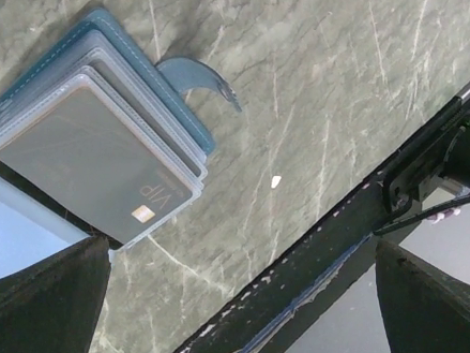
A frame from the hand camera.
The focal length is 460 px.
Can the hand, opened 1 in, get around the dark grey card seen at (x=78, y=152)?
nope
